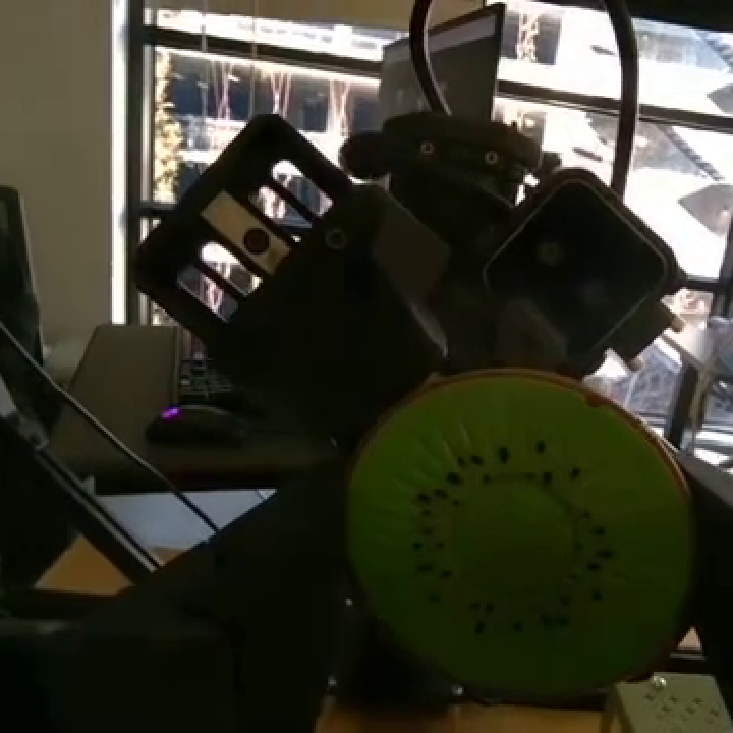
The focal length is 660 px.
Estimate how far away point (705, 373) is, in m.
2.248
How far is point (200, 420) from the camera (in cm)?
83.8
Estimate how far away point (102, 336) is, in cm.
115.0
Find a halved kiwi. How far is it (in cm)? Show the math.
Pixel: (520, 538)
Edge pixels: (521, 371), (521, 693)
Size in pixels = 693 − 371 = 322 px
Real size ≈ 4.6 cm
Distance = focal length × real size ÷ size in pixels = 660 × 4.6 ÷ 322 = 9.4 cm
